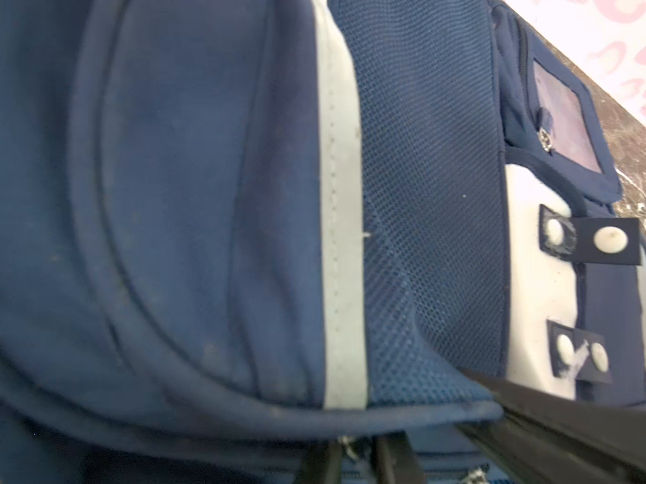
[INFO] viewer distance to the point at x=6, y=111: 2.7 inches
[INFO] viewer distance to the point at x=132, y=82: 2.8 inches
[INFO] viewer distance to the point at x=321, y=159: 2.7 inches
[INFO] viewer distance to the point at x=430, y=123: 5.2 inches
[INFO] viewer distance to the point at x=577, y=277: 5.8 inches
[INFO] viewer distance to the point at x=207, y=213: 2.8 inches
